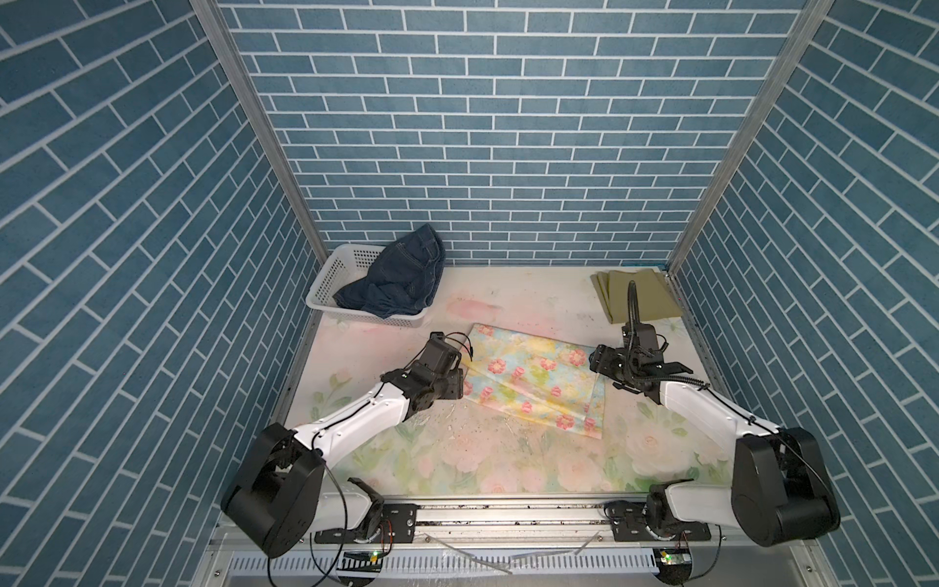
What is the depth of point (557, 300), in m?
1.157
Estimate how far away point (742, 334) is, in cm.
93.7
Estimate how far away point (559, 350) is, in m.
0.999
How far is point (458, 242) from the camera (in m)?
1.205
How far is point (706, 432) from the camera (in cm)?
53.5
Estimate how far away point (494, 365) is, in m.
0.981
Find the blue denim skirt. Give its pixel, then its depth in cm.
(407, 274), 116.5 cm
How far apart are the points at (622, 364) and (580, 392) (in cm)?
20.5
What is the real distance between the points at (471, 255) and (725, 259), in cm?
76.5
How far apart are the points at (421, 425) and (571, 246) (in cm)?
74.2
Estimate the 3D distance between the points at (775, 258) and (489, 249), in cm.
77.3
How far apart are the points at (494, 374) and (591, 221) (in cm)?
57.1
